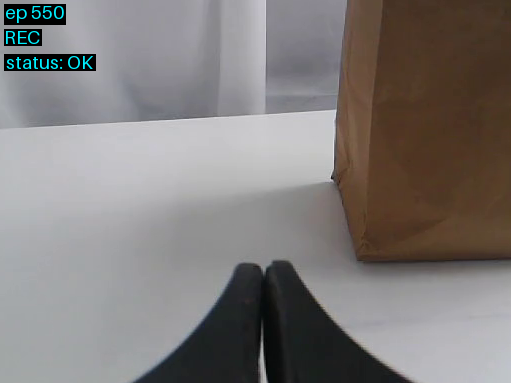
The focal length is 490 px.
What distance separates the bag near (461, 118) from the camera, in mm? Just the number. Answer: 328
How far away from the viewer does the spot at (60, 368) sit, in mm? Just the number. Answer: 326
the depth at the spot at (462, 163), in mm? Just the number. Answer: 343
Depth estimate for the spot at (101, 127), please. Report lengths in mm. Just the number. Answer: 630
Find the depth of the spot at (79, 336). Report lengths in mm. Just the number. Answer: 348
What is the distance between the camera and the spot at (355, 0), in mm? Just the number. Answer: 364
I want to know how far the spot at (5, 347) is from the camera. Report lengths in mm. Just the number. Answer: 342
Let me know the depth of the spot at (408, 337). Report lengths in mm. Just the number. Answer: 334
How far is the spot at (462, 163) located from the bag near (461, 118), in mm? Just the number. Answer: 34
